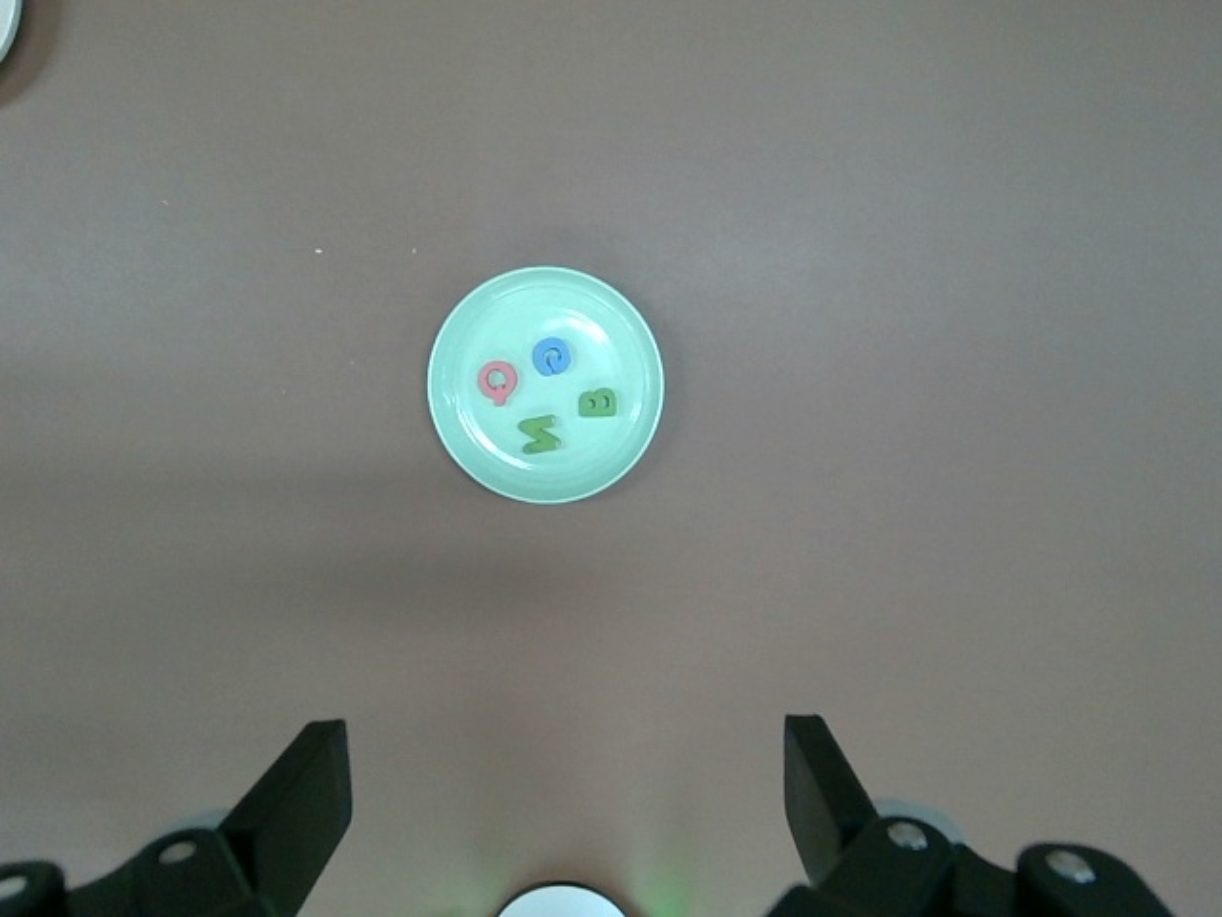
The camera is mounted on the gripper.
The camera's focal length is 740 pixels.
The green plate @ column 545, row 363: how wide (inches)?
7.8 inches wide.
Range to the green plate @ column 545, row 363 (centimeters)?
63.6 centimeters or so.
